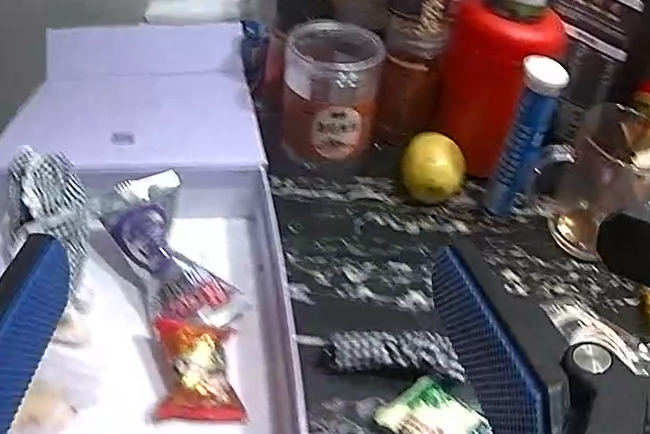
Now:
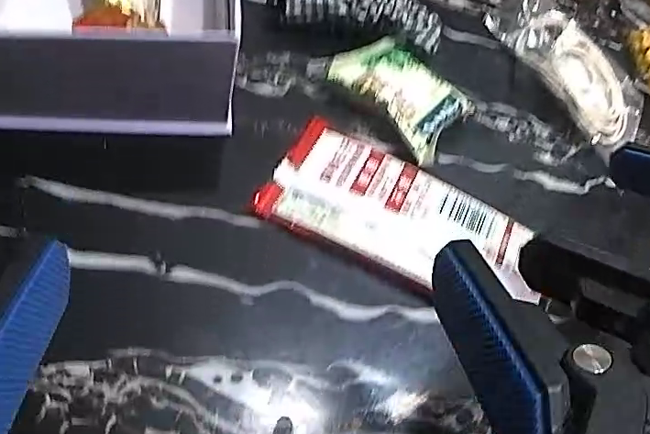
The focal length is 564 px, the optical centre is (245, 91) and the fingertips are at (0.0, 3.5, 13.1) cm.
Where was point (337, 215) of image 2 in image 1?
out of view
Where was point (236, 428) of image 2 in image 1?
out of view
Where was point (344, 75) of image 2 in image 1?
[389, 422]
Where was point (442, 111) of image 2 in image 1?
out of view
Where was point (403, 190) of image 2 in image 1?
out of view
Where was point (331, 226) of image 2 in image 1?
out of view
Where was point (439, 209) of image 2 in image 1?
out of view
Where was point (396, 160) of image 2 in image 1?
out of view
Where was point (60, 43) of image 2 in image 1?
out of view
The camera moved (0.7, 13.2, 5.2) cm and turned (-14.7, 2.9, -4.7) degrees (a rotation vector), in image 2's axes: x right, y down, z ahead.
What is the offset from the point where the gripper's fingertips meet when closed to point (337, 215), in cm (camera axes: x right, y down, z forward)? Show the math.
Same point in image 1: out of view, so can't triangulate
Depth: about 23.2 cm
Right of the camera: about 3.9 cm
Down from the camera: about 5.2 cm
Offset = (right, down, depth) - fingertips = (3.9, 5.2, 23.2) - (0.0, 3.5, 13.1) = (3.9, 1.7, 10.1) cm
Between the fingers? no
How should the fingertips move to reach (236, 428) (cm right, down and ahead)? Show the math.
Same point in image 1: out of view, so can't triangulate
Depth: about 17.6 cm
Right of the camera: about -0.3 cm
Down from the camera: about 12.0 cm
Offset = (right, down, depth) - fingertips = (-0.3, 12.0, 17.6) - (0.0, 3.5, 13.1) = (-0.3, 8.5, 4.5) cm
Between the fingers? no
